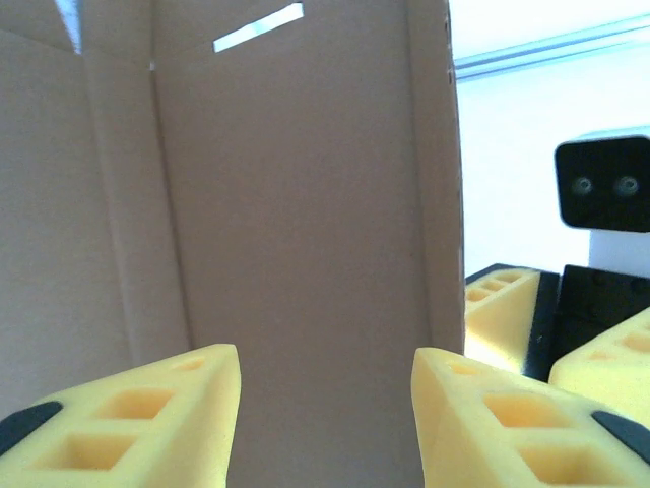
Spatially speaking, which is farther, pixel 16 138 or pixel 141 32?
pixel 141 32

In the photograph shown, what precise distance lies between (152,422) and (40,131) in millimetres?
171

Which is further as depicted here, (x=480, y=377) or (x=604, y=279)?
(x=604, y=279)

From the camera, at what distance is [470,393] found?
0.227 ft

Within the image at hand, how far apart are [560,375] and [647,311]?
0.050 meters

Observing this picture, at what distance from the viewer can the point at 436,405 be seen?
0.077m

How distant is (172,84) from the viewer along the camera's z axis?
23.5cm

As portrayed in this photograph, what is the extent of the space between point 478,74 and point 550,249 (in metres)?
0.346

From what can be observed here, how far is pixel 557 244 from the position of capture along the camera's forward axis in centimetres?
66.3

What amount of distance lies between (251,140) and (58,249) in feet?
0.338

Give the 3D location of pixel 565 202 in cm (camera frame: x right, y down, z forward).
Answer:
(11.5, -1.9, 18.8)

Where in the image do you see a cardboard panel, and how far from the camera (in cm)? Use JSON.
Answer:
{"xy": [305, 203], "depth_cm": 18.6}

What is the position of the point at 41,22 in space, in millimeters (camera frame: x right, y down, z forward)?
(-129, -100, 180)

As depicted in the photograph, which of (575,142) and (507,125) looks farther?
(507,125)

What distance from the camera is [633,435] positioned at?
5.8cm

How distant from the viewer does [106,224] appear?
8.05 inches

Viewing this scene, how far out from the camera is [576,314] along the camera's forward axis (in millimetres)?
185

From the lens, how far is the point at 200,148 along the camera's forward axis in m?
0.225
